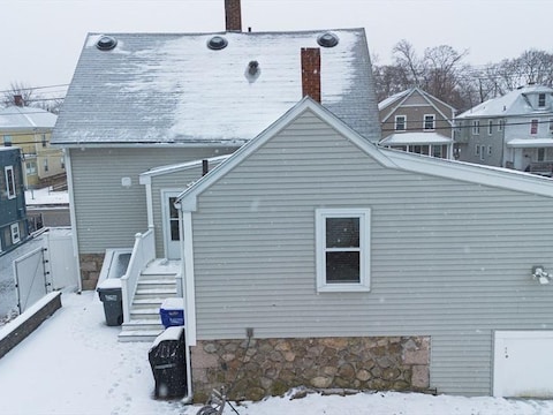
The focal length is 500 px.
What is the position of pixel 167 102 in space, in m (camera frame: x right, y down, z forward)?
(-3.42, -3.32, 15.78)

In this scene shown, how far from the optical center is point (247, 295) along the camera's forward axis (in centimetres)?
795

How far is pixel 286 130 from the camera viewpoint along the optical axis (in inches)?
300

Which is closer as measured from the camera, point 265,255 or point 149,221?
point 265,255

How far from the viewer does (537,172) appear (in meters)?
36.1

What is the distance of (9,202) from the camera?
22091mm

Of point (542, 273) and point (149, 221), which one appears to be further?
point (149, 221)

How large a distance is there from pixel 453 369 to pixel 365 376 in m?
1.43

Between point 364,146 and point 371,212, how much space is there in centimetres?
102

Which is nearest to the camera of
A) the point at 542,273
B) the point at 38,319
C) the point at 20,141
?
the point at 542,273

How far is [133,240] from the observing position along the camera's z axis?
14461 mm

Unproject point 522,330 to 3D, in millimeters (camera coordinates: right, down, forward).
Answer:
(3944, 1967, 7819)

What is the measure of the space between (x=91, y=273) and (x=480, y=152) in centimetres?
3769

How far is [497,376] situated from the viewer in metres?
7.93

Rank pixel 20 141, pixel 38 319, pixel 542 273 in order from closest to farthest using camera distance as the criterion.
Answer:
pixel 542 273
pixel 38 319
pixel 20 141

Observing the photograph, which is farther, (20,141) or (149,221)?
(20,141)

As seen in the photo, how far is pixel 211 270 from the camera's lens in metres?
7.92

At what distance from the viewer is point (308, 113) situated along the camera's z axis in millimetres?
7577

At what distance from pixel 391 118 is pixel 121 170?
88.4 feet

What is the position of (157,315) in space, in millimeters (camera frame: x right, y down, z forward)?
(-2602, 2356, 10965)

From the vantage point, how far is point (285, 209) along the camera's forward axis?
305 inches

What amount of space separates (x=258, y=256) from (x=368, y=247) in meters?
1.73

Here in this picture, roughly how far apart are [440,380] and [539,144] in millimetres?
34027
